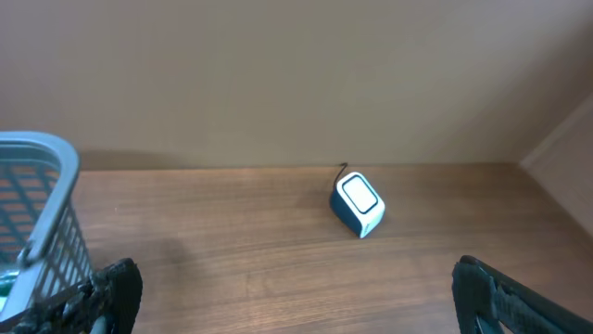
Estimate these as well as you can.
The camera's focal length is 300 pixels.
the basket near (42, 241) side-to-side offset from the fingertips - Left by 23 centimeters
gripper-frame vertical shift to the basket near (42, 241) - Down by 11 centimeters
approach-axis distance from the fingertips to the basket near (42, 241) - 14 centimeters
